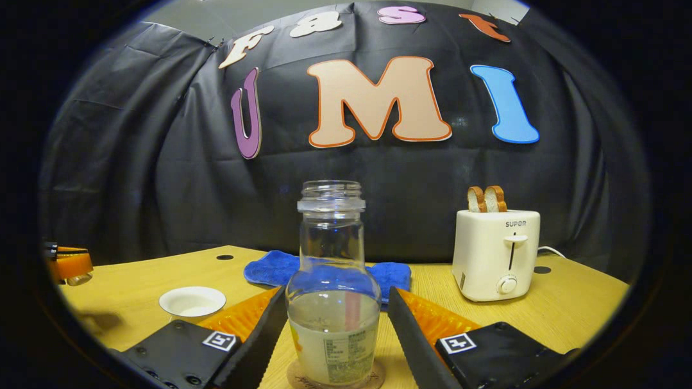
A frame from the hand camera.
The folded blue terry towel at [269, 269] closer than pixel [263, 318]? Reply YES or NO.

NO

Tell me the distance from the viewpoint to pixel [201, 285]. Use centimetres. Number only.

30.4

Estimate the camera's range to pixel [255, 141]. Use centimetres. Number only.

51.5

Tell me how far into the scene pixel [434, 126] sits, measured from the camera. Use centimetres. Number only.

43.5

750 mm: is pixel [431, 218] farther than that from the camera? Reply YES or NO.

NO

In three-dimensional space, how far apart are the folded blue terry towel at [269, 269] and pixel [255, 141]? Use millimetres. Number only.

386

